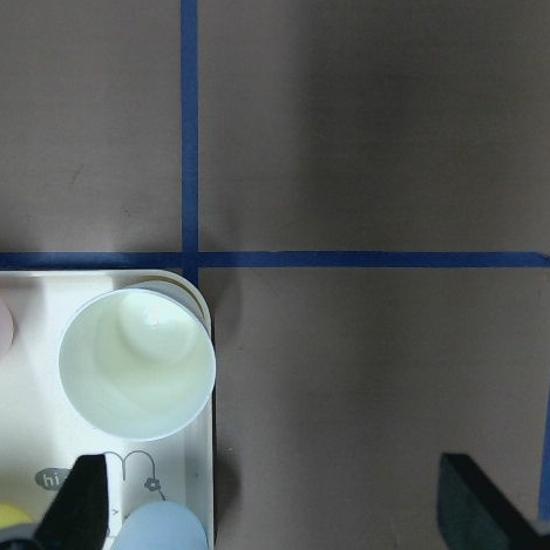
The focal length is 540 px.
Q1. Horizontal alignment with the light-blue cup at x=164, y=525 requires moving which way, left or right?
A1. Left, no doubt.

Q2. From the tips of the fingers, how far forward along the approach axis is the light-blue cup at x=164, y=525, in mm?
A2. About 154mm along the axis.

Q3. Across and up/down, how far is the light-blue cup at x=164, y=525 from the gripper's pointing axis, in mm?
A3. Go 57mm to the left and 114mm down.

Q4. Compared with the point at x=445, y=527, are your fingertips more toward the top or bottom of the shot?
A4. The fingertips are closer to the top edge than the point at x=445, y=527.

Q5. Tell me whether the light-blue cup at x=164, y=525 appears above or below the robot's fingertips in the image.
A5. The light-blue cup at x=164, y=525 appears below the robot's fingertips in the image.

